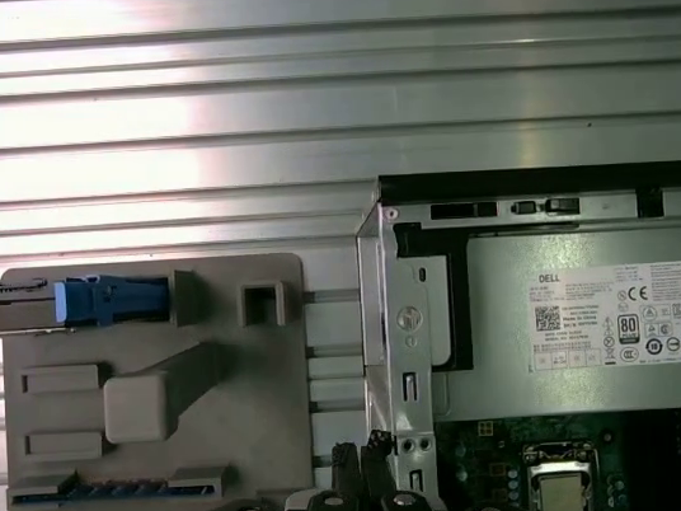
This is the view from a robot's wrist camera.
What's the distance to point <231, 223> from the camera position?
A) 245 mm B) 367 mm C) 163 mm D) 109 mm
B)
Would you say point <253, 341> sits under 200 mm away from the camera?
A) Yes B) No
B)
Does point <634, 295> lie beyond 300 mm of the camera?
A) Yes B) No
B)
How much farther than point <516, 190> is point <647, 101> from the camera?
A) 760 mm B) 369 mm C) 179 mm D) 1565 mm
C)
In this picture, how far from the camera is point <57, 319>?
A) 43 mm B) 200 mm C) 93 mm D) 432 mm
B)
